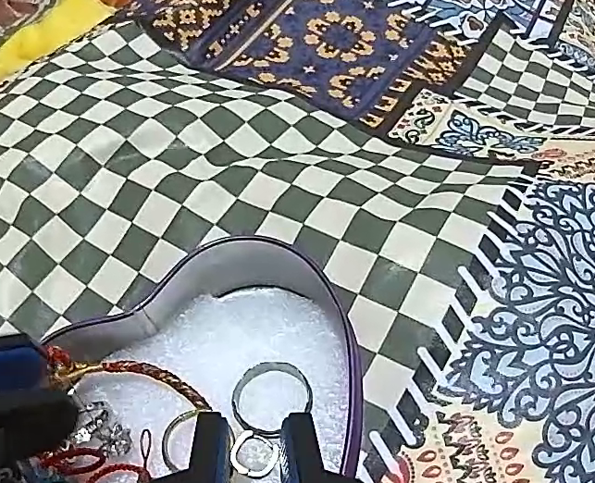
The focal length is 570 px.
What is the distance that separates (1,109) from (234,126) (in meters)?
0.115

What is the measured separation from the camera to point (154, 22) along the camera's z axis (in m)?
0.302

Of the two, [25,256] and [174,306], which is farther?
[25,256]

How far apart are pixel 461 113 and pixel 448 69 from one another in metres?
0.052

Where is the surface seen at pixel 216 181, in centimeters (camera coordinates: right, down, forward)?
(-3.1, -2.3, 21.9)

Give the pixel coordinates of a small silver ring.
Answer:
[254, 453]

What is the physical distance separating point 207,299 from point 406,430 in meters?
0.073

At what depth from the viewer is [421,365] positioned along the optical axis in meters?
0.171

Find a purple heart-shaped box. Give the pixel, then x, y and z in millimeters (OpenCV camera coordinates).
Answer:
[263,252], at (-10, 3, 169)

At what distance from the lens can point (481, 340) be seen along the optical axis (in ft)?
0.563

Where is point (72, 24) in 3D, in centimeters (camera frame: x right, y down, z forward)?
(-17.5, -17.7, 40.9)

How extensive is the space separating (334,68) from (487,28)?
0.383 feet

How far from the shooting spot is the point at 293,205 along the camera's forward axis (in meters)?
0.208

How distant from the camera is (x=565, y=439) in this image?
0.496 feet

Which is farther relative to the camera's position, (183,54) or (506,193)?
(183,54)

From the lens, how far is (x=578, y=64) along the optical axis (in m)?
0.342

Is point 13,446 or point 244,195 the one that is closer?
point 13,446

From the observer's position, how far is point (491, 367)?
166 mm

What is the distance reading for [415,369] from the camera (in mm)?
171
